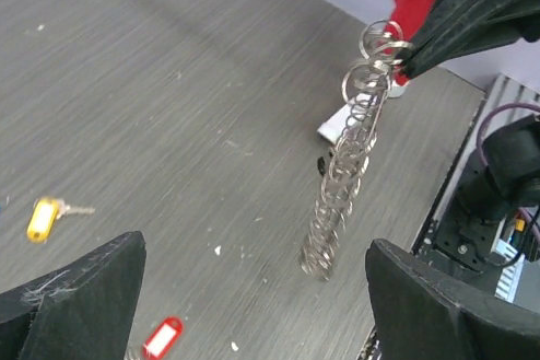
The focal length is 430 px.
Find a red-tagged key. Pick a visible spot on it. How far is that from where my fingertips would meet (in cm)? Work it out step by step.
Where the fingertips would meet: pixel (253, 242), depth ≈ 14.9 cm
Red-tagged key: pixel (166, 334), depth ≈ 42.7 cm
Ahead = object depth - fingertip depth = 42.7 - 14.9 = 27.8 cm
Right of the fingertips ≈ -9.1 cm
Down from the fingertips ≈ 12.3 cm
Straight-line distance = √(ahead² + right² + down²) = √(27.8² + (-9.1)² + 12.3²) = 31.7 cm
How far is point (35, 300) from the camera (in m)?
0.086
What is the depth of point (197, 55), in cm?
63.9
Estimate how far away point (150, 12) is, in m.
0.667
